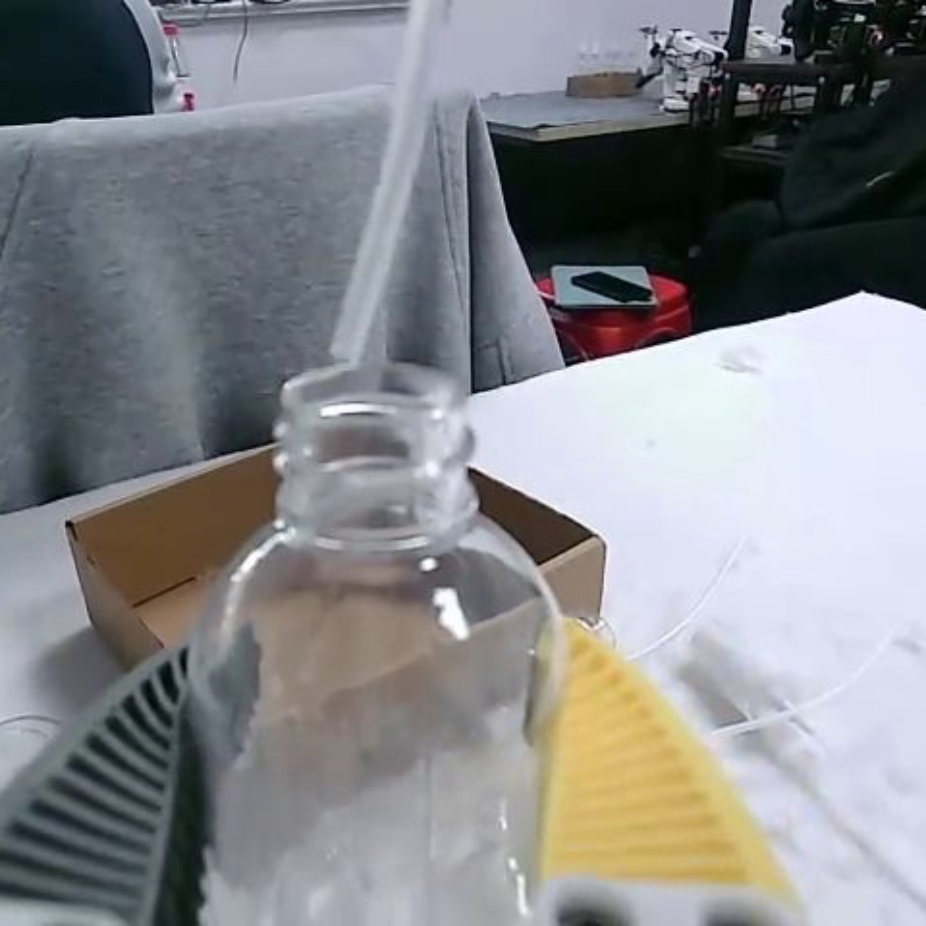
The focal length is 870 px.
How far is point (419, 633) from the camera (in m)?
0.117
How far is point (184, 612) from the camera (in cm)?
37.7
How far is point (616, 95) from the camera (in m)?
1.892
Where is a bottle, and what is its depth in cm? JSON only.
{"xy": [377, 645], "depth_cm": 11.7}
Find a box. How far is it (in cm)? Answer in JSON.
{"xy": [149, 550], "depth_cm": 37.8}
